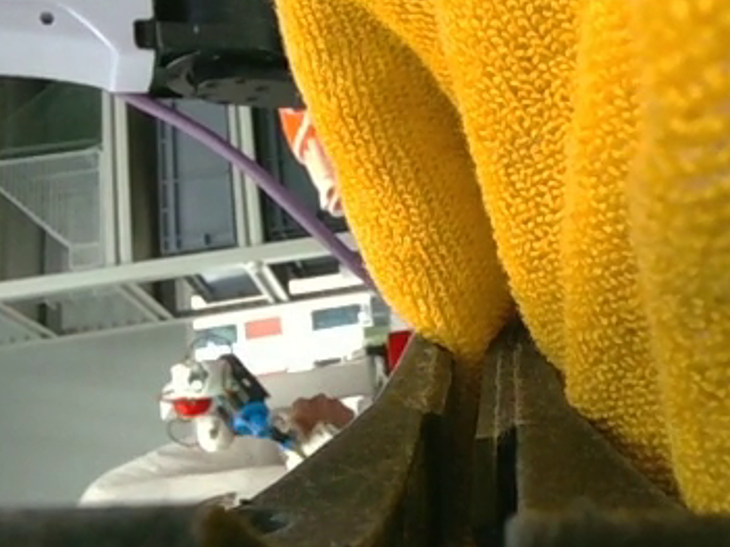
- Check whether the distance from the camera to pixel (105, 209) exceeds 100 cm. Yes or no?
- yes
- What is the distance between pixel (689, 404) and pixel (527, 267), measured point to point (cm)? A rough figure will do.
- about 3 cm
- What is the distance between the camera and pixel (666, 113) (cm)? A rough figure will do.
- about 8 cm
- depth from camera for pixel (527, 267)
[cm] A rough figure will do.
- about 12 cm
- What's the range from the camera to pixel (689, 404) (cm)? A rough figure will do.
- about 9 cm
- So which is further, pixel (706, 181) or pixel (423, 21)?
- pixel (423, 21)
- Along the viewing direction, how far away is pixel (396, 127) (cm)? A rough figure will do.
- about 14 cm
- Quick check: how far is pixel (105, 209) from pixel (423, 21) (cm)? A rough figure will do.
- about 227 cm
